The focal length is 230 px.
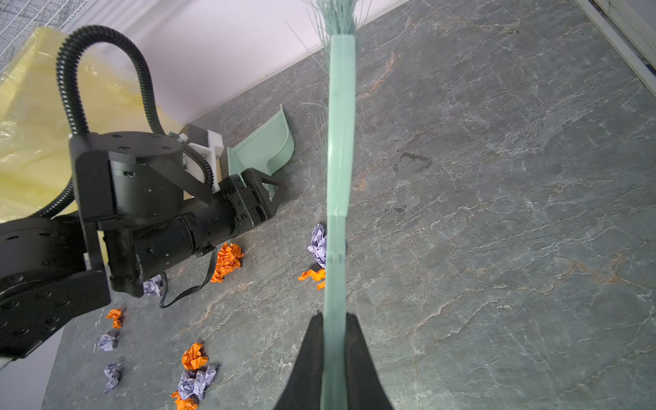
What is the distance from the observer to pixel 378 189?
12.68 inches

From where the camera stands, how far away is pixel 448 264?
25.8 cm

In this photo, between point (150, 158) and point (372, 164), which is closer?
point (150, 158)

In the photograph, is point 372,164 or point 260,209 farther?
point 372,164

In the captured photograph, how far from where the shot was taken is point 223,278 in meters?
0.391

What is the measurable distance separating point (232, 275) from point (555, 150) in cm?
46.3

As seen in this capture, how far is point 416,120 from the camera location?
32.9 cm

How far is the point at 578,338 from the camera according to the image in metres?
0.201

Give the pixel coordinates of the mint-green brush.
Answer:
(341, 142)

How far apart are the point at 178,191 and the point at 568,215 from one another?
1.228 ft

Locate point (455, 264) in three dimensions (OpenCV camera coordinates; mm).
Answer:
(137, 69, 256)

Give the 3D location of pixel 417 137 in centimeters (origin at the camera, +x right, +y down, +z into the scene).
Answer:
(11.9, -7.8, 32.1)

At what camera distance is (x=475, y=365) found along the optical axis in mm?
223

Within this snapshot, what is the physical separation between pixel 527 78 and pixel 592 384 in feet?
0.978

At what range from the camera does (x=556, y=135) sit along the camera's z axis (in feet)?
0.830

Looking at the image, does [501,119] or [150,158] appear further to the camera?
[501,119]

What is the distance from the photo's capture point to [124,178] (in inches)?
6.92

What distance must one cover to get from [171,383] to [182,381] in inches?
2.29
